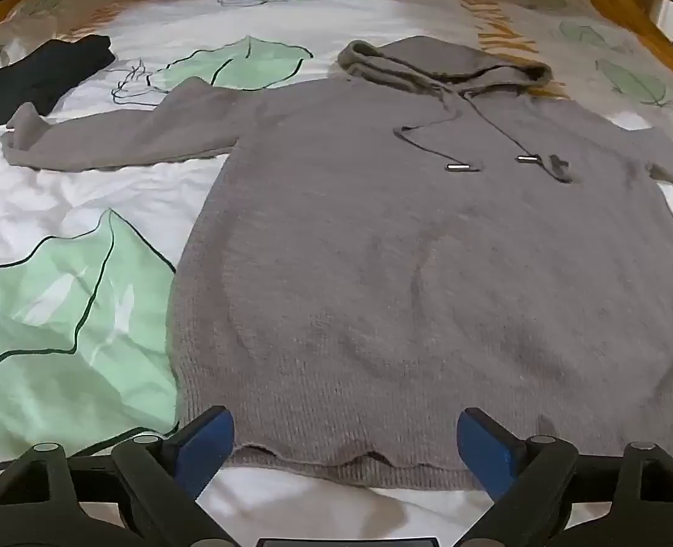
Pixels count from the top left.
> The bed at (43, 220) is how far from the grey hoodie at (444, 282)?
[a] 35.0 cm [b] 16.3 cm [c] 51.3 cm [d] 23.9 cm
[a] 35.0 cm
> What's the as-the-crow-flies distance from point (278, 437) to point (136, 488)?
[a] 56.2 cm [b] 16.4 cm [c] 30.4 cm
[b] 16.4 cm
> Point (136, 488): more than 20 cm from the lens or not?
[a] No [b] Yes
[a] No
> Find the real distance, not the image one, between point (603, 151) and point (380, 276).
[a] 48.9 cm [b] 33.4 cm [c] 104.8 cm [d] 71.6 cm
[b] 33.4 cm
> the depth at the bed at (43, 220)?
[a] 35.4 cm [b] 22.4 cm
[a] 35.4 cm
> What depth would a depth sensor at the camera report for point (266, 397)?
[a] 24.5 cm [b] 48.8 cm
[a] 24.5 cm
